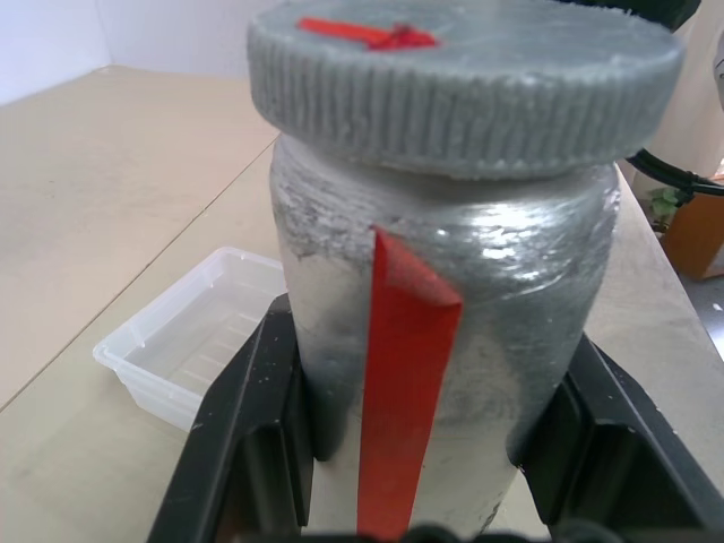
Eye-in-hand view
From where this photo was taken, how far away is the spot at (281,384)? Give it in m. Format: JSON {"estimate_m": 0.064}
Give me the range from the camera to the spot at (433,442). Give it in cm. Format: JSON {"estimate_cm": 6.3}
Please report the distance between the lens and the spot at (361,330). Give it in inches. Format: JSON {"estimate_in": 2.2}
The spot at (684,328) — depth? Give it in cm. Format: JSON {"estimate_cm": 30.1}
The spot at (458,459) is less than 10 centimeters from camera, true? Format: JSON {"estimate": true}
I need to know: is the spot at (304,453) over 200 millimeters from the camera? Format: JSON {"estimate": false}
